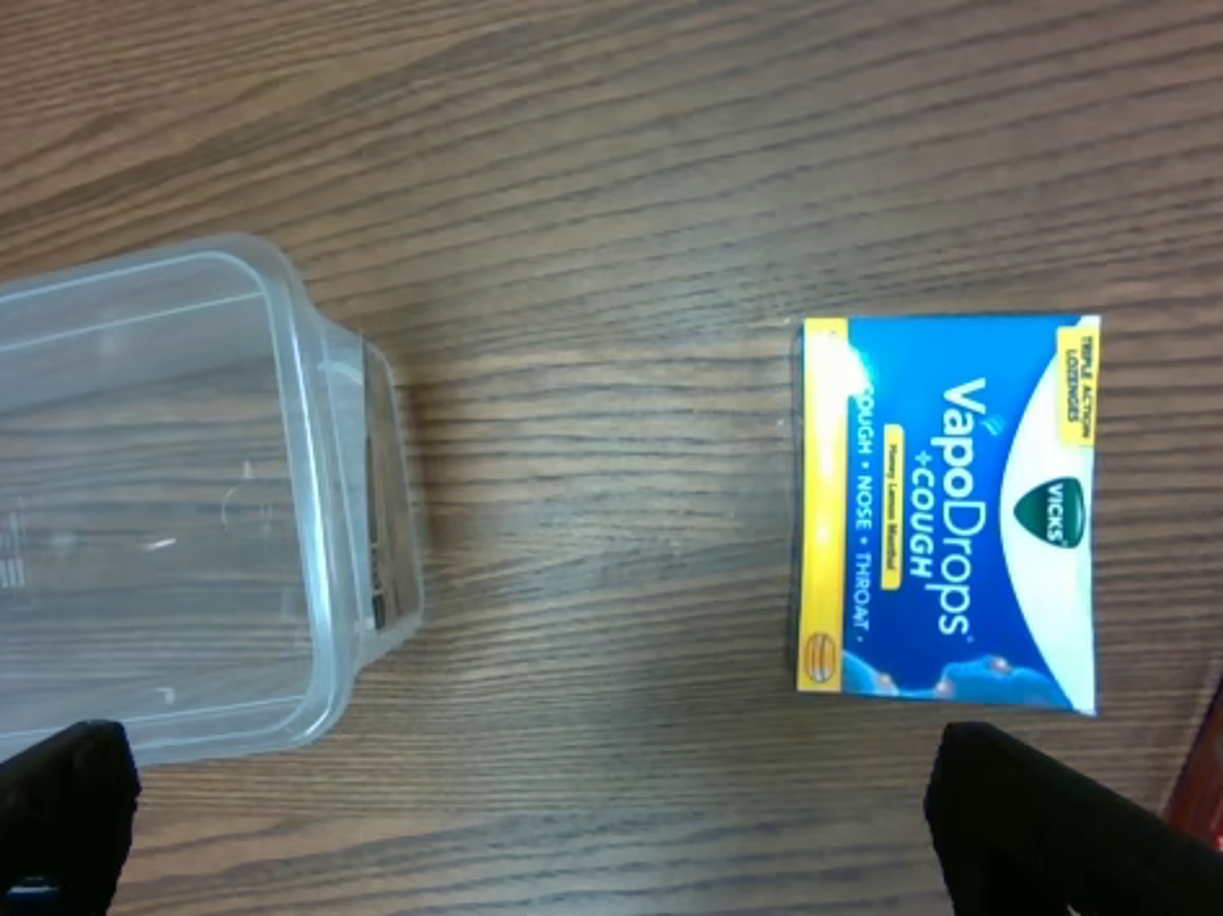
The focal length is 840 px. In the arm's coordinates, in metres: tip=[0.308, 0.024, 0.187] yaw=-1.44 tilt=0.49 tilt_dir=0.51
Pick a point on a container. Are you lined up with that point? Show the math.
Container: at (58, 521)
Spot straight below the gripper: (634, 581)
Error right in the picture ≈ -0.233 m
Error up in the picture ≈ 0.017 m
Picture right, in the arm's axes = (cos(yaw), sin(yaw)) = (cos(-1.44), sin(-1.44)) = (0.130, -0.991)
Picture up, in the arm's axes = (-sin(yaw), cos(yaw)) = (0.991, 0.130)
Move = error right · picture right + error up · picture up = -0.233 · (0.130, -0.991) + 0.017 · (0.991, 0.130) = (-0.013, 0.233) m
Target = tip + move = (0.308, 0.024) + (-0.013, 0.233) = (0.295, 0.257) m
Length of the move = √((-0.013)² + 0.233²) = 0.233 m
Lined up (within 0.02 m)? 0.233 ≥ 0.02, so no
